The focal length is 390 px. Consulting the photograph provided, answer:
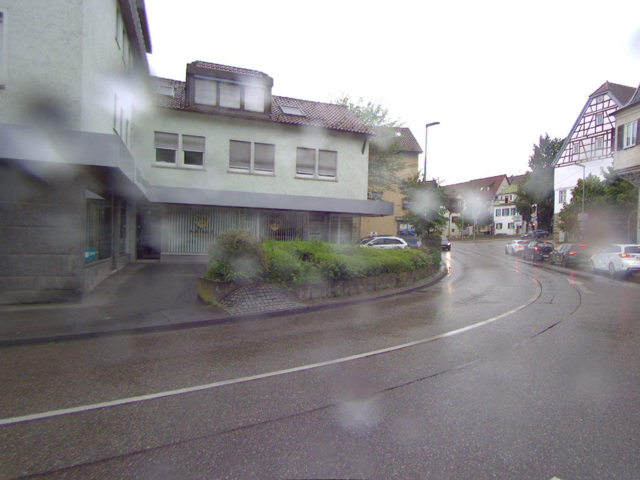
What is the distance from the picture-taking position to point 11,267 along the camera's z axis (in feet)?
27.7

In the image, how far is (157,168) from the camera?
17713 mm

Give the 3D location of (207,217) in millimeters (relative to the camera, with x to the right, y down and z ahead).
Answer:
(-5243, -994, 18587)

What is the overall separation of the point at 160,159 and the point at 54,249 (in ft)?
32.9

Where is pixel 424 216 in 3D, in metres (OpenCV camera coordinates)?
(4.82, -1.03, 18.10)

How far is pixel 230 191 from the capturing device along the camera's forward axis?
1791 centimetres

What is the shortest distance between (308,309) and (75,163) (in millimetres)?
6122

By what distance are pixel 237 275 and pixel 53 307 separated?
151 inches

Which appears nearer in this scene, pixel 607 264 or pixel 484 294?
pixel 484 294

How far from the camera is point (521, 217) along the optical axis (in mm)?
76652

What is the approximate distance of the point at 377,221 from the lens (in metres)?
34.0

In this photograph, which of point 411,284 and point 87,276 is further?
point 411,284

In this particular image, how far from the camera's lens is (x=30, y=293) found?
28.1 feet

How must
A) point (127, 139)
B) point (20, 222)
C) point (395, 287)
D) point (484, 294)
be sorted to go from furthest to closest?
point (127, 139) > point (395, 287) > point (484, 294) > point (20, 222)

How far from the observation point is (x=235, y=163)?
745 inches

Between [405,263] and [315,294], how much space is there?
17.2 feet

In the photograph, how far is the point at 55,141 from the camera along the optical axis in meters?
8.18

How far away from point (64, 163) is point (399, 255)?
10.9 meters

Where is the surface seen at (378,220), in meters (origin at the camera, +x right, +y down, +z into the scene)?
(5.07, -1.61, 34.04)

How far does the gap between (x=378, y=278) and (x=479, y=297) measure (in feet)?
10.7

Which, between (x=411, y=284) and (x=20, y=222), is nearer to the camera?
(x=20, y=222)

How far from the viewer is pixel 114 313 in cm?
788

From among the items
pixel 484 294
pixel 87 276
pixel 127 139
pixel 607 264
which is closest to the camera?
pixel 87 276
